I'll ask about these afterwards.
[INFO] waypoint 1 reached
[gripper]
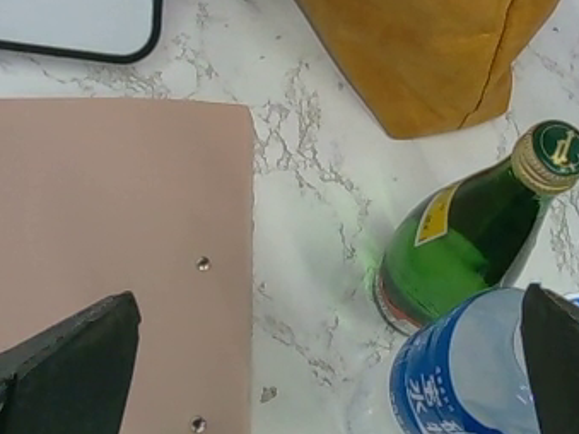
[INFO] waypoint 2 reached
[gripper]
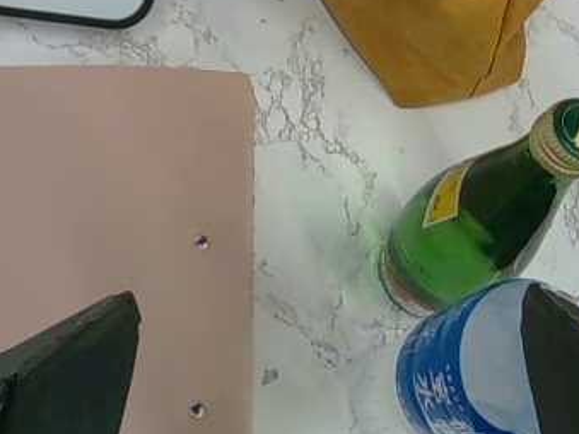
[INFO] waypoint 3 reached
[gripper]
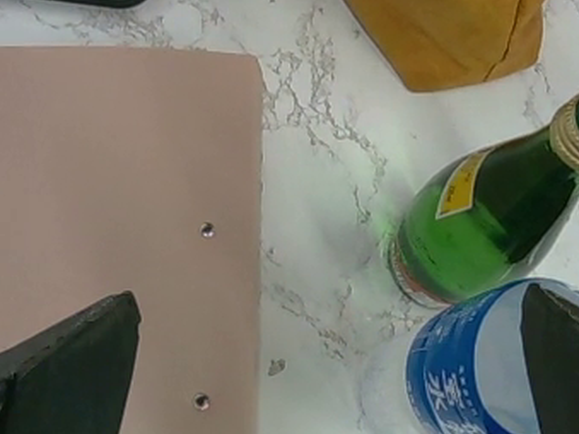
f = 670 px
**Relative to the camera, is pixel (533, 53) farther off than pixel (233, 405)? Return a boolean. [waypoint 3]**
true

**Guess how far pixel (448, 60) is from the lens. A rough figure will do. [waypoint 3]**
about 41 cm

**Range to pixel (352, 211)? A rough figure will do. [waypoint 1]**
about 44 cm

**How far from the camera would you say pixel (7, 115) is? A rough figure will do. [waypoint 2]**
about 39 cm

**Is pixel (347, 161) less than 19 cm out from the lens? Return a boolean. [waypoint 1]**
false

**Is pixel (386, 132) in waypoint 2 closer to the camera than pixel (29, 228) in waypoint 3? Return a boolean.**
false

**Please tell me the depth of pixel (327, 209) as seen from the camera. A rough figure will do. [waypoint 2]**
about 41 cm

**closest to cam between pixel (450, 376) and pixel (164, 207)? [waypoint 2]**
pixel (450, 376)

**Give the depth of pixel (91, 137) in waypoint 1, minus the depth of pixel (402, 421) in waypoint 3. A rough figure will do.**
12 cm

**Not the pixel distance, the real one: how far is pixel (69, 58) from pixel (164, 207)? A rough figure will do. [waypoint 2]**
about 13 cm

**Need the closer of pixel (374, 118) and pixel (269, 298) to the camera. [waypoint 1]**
pixel (269, 298)

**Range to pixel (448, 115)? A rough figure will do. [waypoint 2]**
about 45 cm

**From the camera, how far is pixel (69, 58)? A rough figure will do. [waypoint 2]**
about 43 cm

